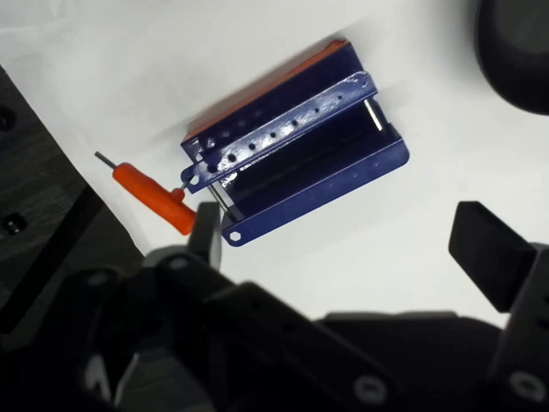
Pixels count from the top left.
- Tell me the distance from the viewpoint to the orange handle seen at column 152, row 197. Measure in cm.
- 31 cm
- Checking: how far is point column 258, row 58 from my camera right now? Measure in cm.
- 42 cm
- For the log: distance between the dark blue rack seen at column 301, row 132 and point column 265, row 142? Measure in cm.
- 3 cm
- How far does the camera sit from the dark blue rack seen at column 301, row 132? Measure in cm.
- 38 cm
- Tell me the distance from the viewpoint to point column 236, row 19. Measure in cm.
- 40 cm
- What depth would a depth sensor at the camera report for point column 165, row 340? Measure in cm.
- 10 cm
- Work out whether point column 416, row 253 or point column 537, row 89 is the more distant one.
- Point column 416, row 253
